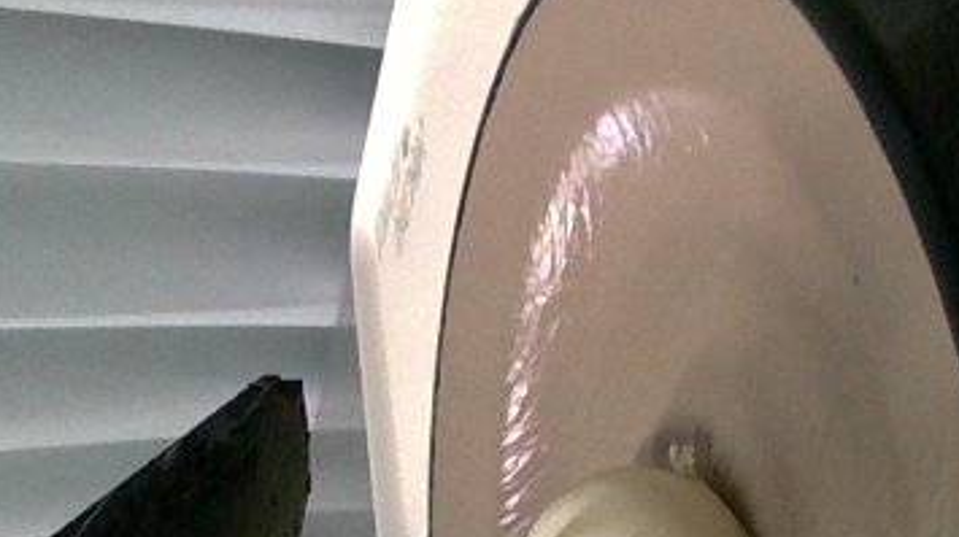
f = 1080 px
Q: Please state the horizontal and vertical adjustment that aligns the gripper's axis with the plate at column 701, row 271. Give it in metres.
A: Shift 0.006 m right and 0.050 m down.
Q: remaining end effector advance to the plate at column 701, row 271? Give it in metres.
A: 0.093 m or so.
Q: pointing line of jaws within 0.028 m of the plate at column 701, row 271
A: Nope.
